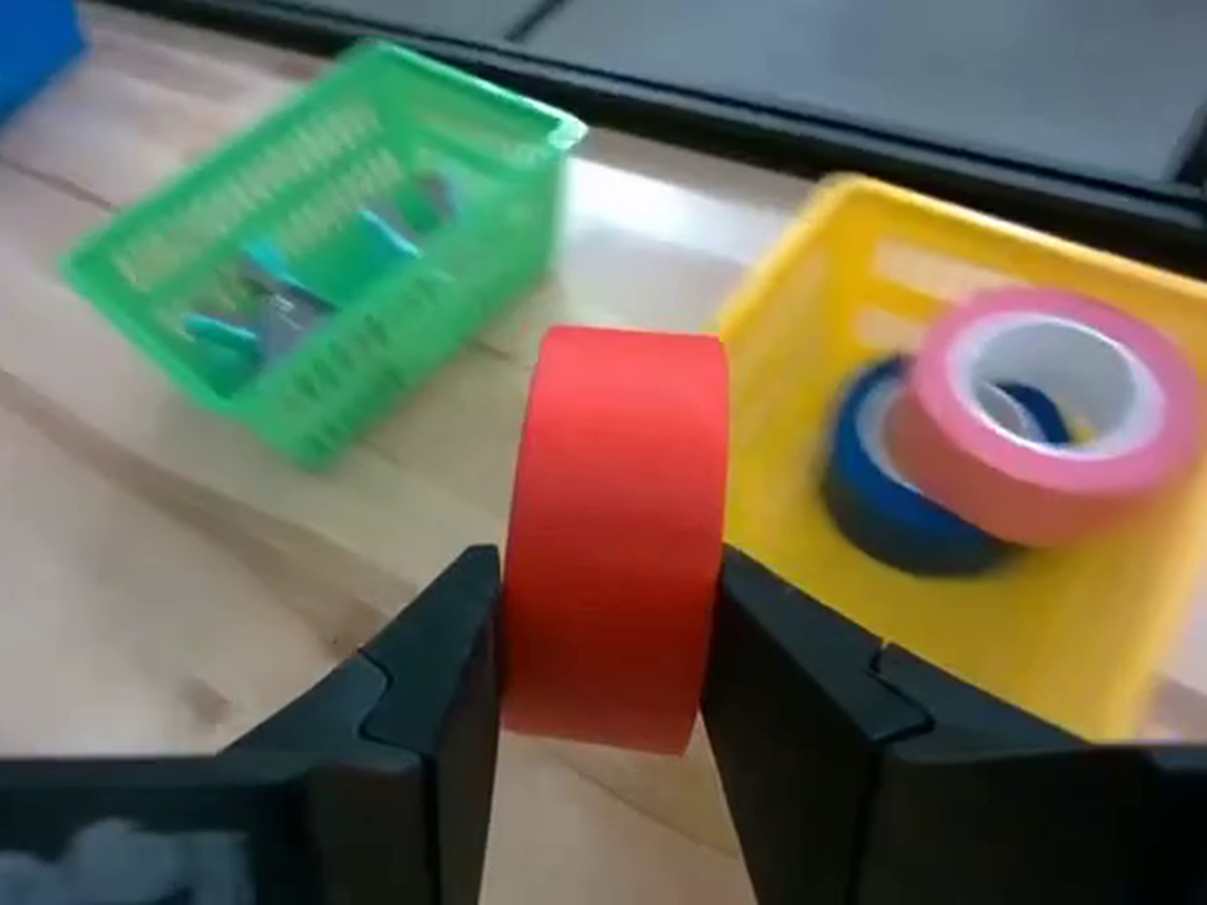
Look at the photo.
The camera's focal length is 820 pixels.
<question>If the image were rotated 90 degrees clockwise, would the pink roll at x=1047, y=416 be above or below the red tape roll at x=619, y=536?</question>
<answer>Below.</answer>
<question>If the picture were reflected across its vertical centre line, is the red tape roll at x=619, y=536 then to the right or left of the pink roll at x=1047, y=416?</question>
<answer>Right.</answer>
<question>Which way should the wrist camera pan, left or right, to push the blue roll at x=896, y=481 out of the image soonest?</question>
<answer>Left.</answer>
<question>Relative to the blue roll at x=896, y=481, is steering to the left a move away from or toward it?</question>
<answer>Away from.</answer>
